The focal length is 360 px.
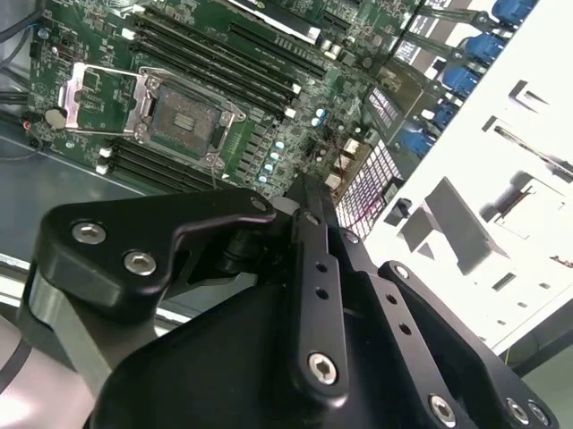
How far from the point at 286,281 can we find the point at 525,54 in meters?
0.162

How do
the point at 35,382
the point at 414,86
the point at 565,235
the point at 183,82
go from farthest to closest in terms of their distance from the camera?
1. the point at 565,235
2. the point at 35,382
3. the point at 183,82
4. the point at 414,86

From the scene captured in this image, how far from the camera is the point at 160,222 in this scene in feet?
0.275

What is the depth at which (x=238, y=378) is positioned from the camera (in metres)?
0.062

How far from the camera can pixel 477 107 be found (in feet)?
0.584

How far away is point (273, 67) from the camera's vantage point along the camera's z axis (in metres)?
0.312

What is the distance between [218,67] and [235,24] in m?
0.038

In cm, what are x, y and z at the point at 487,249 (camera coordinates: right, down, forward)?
(15.0, 2.8, 26.1)

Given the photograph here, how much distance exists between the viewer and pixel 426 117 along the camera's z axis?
0.726 ft

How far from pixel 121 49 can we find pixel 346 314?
1.050ft

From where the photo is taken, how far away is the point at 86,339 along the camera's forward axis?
6.5 centimetres

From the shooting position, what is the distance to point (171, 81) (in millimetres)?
320

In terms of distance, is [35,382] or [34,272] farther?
[35,382]

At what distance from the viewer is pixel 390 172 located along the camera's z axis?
0.856 feet

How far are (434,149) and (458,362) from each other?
0.128 m

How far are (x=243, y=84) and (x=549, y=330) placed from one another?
197.6cm

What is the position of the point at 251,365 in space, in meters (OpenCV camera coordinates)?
(-0.006, 0.029, 0.066)

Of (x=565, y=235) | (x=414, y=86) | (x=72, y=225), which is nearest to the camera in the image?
(x=72, y=225)

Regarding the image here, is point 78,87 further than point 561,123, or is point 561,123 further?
point 561,123

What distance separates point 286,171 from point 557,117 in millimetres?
269

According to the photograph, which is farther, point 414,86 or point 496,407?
point 414,86

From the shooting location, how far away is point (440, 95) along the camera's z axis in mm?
215

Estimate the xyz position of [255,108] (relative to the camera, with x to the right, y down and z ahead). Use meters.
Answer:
(-0.028, -0.098, 0.332)
